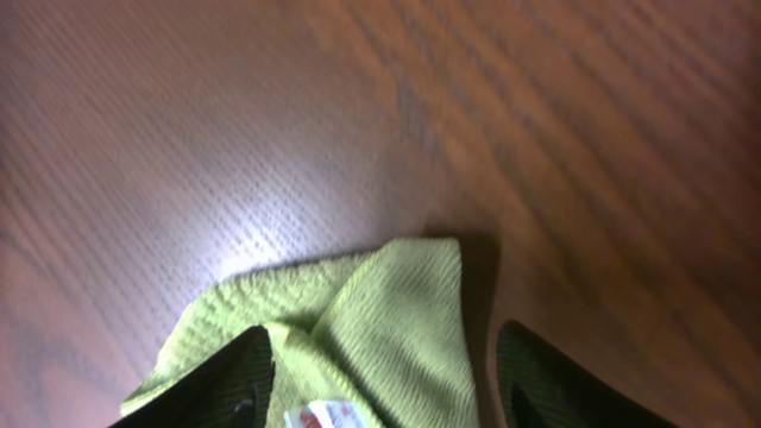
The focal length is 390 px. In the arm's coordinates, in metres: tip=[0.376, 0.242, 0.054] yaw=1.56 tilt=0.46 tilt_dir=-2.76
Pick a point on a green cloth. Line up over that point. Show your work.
Green cloth: at (358, 313)
Going straight down, the gripper lands at: (402, 305)
Offset right in the image ≈ -0.017 m
Offset up in the image ≈ -0.003 m
Image right, in the arm's axes = (cos(yaw), sin(yaw)) = (cos(1.56), sin(1.56)) = (0.011, 1.000)
Image up, in the arm's axes = (-sin(yaw), cos(yaw)) = (-1.000, 0.011)
Move = offset right × image right + offset up × image up = -0.017 × (0.011, 1.000) + (-0.003) × (-1.000, 0.011) = (0.003, -0.017) m
Target = tip + move = (0.376, 0.242) + (0.003, -0.017) = (0.379, 0.225) m
Length of the move = √(0.003² + (-0.017)²) = 0.017 m
Lined up before moving (within 0.02 m)? 0.017 < 0.02, so yes
